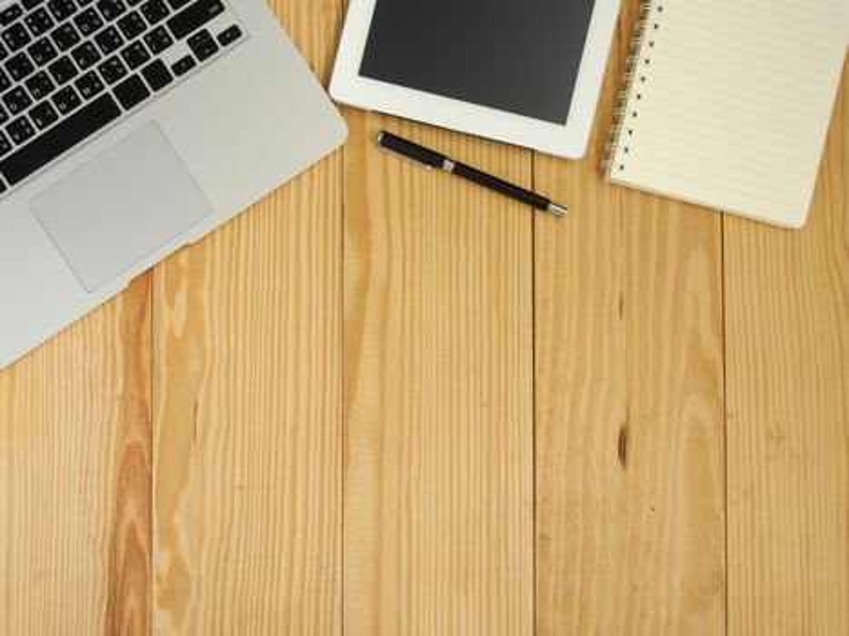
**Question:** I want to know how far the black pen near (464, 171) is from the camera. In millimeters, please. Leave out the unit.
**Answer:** 997

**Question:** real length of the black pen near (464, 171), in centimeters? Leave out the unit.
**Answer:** 14.0

